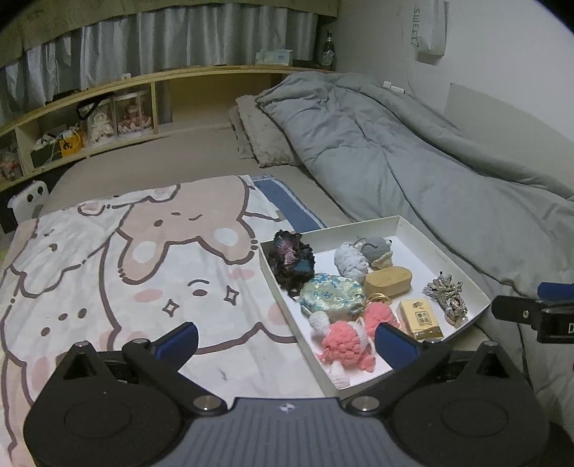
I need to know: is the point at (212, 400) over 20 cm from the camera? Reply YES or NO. NO
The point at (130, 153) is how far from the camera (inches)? About 34.7 in
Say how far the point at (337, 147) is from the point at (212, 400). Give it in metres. About 0.765 m
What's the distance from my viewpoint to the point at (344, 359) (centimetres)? About 30.6 cm
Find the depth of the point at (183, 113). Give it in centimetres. About 118.4 cm
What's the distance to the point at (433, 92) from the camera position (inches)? About 32.4 in
